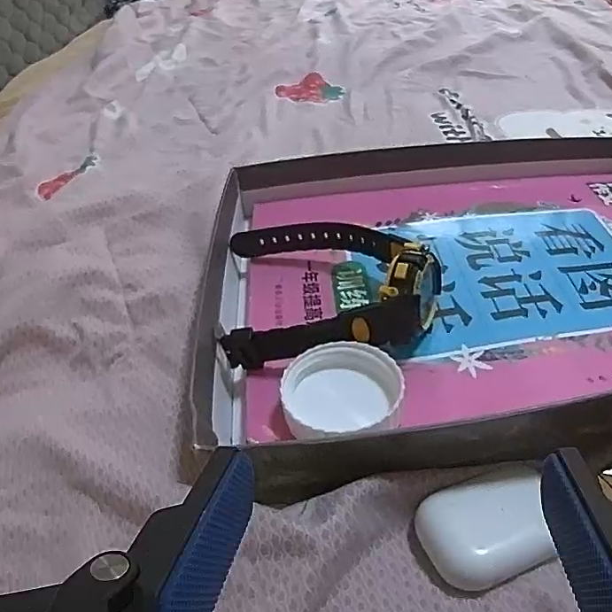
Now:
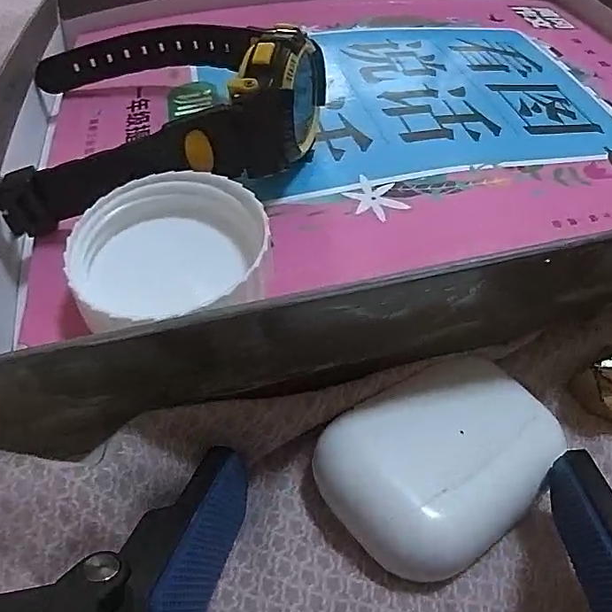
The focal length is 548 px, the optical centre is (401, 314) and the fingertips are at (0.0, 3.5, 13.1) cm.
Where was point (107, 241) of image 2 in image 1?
[302, 380]
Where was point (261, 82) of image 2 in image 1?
[400, 290]
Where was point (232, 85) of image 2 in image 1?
[380, 288]
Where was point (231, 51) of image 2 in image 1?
[377, 247]
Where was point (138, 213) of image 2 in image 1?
[321, 365]
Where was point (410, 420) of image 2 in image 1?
[475, 498]
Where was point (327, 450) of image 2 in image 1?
[422, 513]
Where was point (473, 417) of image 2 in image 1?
[515, 499]
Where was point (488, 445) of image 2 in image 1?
[524, 516]
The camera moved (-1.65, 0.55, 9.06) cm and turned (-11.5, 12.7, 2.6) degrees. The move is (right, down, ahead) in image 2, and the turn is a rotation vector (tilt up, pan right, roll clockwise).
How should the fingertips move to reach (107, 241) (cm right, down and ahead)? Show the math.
Same point in image 1: (302, 380)
Lens distortion: too large to triangulate
Depth by eye ≈ 12.0 cm
Right of the camera ≈ -7.2 cm
Down from the camera ≈ -1.8 cm
Offset = (right, down, depth) - fingertips = (-7.2, -1.8, 12.0) - (0.0, 3.5, 13.1) = (-7.2, -5.3, -1.1) cm
Would closing now pinch that exact spot? no
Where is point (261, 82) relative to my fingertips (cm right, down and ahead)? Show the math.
Same point in image 1: (400, 290)
Lens distortion: too large to triangulate
Depth by eye ≈ 13.2 cm
Right of the camera ≈ -3.7 cm
Down from the camera ≈ -6.1 cm
Offset = (right, down, depth) - fingertips = (-3.7, -6.1, 13.2) - (0.0, 3.5, 13.1) = (-3.7, -9.6, 0.1) cm
Would closing now pinch that exact spot? no
